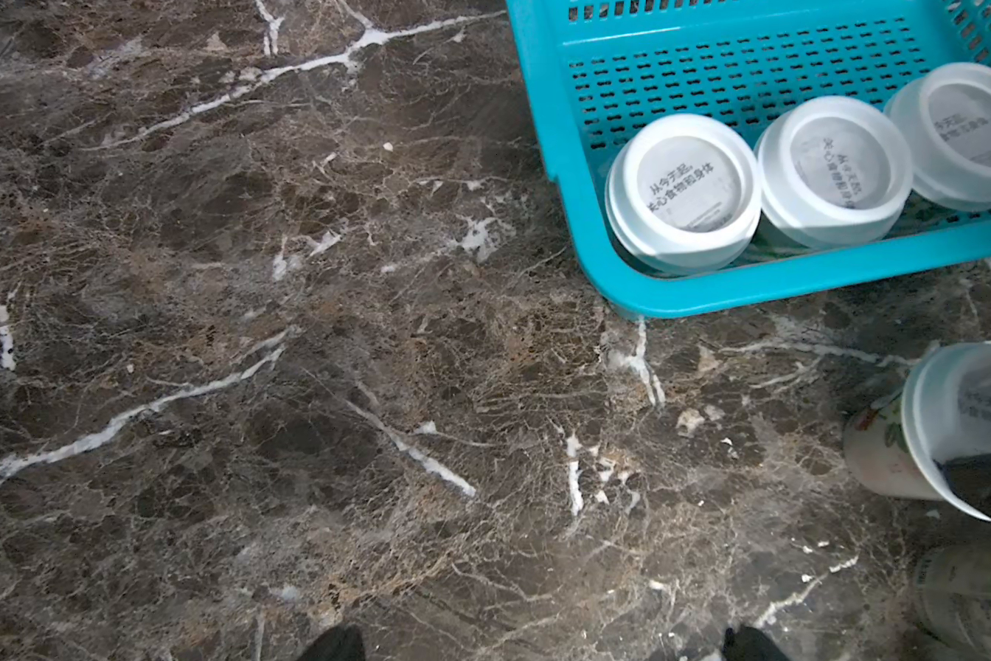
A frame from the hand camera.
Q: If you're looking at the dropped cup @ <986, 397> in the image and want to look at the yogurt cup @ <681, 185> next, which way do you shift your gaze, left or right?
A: left
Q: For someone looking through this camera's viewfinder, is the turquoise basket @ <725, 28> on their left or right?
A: right
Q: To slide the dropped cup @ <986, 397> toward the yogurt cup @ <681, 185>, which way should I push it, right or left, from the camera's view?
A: left
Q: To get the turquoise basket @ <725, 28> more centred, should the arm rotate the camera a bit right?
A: yes
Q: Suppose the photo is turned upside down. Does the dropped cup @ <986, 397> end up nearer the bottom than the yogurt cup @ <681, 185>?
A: no
